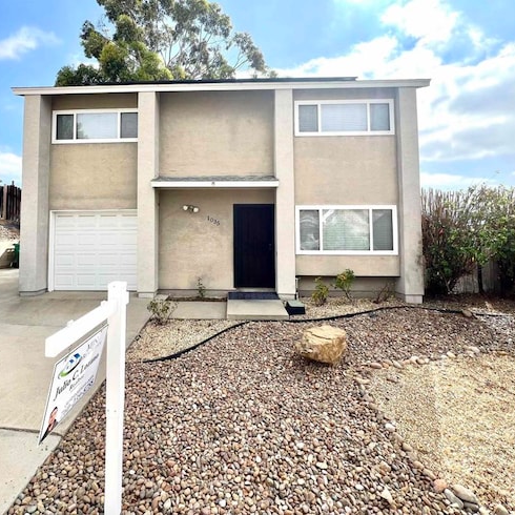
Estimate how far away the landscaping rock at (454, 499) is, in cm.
234.0
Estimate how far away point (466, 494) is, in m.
2.367
